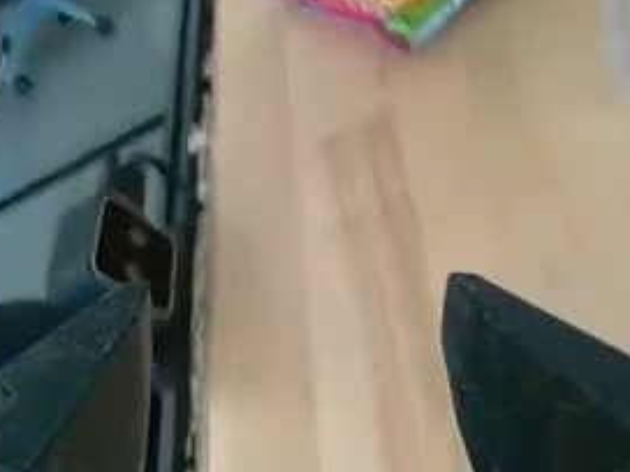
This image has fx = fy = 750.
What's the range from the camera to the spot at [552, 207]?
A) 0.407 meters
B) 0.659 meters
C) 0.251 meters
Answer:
C
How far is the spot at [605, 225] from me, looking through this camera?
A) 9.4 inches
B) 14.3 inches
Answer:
A
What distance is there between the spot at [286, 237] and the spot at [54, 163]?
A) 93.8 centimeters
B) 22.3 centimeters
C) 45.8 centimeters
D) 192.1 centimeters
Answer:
D
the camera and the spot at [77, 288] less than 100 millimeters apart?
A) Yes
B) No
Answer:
B
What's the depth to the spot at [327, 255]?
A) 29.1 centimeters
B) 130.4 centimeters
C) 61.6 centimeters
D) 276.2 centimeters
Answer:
A
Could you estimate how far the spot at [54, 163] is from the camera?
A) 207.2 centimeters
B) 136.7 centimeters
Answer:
A
